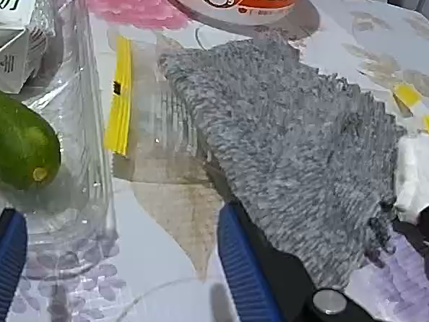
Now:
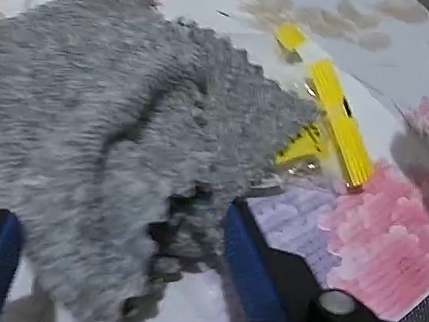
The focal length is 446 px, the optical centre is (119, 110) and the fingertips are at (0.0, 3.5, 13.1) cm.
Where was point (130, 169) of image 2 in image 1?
[347, 182]
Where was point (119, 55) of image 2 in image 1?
[300, 97]
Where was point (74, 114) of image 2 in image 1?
[291, 138]
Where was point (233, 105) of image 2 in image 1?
[377, 146]
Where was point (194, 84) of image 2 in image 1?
[354, 128]
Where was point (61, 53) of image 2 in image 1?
[261, 88]
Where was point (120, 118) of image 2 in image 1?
[331, 145]
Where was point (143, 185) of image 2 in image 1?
[360, 194]
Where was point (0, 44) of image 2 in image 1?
[219, 71]
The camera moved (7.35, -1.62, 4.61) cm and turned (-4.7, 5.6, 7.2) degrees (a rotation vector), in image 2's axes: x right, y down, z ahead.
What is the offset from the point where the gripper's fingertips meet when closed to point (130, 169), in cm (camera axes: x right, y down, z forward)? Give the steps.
In image 1: (347, 182)
Lens distortion: too large to triangulate
Depth by eye ≈ 14.2 cm
Right of the camera = (x − centre x) × depth ÷ focal length = (130 − 119) × 14.2 ÷ 446 = 0.4 cm
Down from the camera = (y − centre y) × depth ÷ focal length = (169 − 110) × 14.2 ÷ 446 = 1.9 cm
Offset = (right, down, depth) − fingertips = (0.4, 1.9, 14.2) − (0.0, 3.5, 13.1) = (0.4, -1.6, 1.1) cm
Between the fingers? no
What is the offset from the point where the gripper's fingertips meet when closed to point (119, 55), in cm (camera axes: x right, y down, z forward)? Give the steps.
In image 1: (300, 97)
Lens distortion: too large to triangulate
Depth by eye ≈ 19.6 cm
Right of the camera = (x − centre x) × depth ÷ focal length = (119 − 119) × 19.6 ÷ 446 = 0.0 cm
Down from the camera = (y − centre y) × depth ÷ focal length = (55 − 110) × 19.6 ÷ 446 = -2.4 cm
Offset = (right, down, depth) − fingertips = (0.0, -2.4, 19.6) − (0.0, 3.5, 13.1) = (0.0, -5.9, 6.5) cm
Between the fingers? no
